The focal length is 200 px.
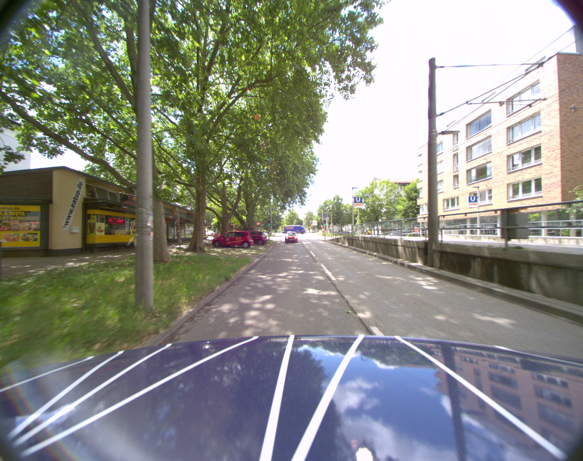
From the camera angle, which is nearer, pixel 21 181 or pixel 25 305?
pixel 25 305

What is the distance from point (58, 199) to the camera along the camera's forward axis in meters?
9.83

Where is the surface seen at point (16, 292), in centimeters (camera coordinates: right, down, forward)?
(-575, 123, 426)

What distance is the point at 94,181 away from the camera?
462 inches

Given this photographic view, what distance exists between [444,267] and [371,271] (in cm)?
227

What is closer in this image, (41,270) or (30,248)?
(41,270)

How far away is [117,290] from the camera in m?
4.74

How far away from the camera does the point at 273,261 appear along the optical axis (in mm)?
11460

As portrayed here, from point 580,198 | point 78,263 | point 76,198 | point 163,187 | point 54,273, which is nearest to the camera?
point 54,273

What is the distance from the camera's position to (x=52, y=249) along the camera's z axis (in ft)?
32.1

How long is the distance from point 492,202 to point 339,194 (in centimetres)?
5650

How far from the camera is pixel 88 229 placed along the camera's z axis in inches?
441

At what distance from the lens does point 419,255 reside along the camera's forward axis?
7.65 metres

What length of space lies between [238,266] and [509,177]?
26982mm

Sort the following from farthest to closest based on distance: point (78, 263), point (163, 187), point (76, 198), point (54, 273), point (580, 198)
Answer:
point (163, 187) → point (580, 198) → point (76, 198) → point (78, 263) → point (54, 273)

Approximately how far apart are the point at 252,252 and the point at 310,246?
6.67 m

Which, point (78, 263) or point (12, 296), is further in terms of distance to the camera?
point (78, 263)

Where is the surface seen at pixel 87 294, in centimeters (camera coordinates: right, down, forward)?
(-435, 131, 433)

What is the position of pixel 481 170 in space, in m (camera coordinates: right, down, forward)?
(22.73, -7.48, 24.64)

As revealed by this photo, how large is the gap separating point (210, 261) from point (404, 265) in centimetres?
808

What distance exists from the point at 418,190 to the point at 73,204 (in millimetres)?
43543

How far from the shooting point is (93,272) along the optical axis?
6.83 meters

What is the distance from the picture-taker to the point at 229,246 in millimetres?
17619
